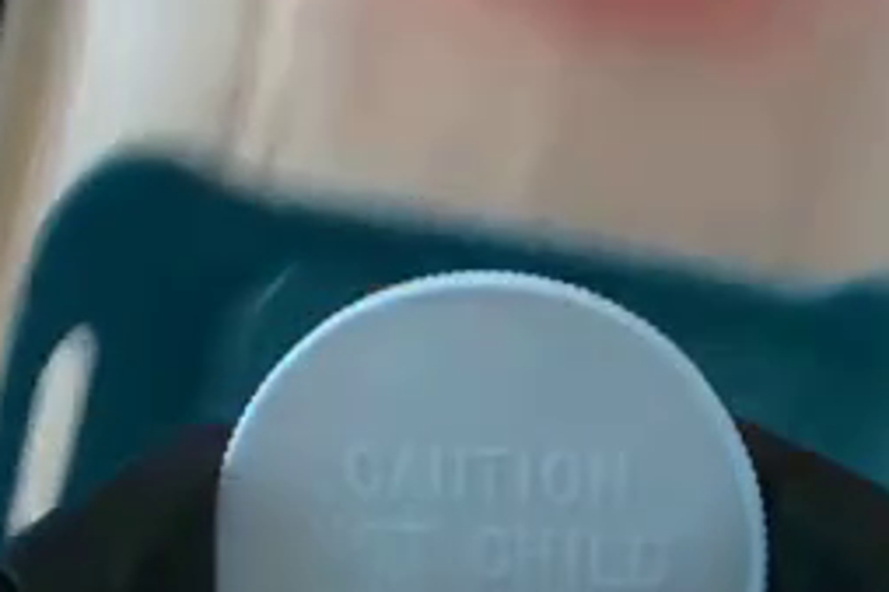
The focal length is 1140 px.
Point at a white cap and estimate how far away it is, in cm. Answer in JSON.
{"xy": [491, 537], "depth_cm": 9.1}
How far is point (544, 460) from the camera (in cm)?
9.0
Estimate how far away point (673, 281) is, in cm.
28.4
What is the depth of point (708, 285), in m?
0.280
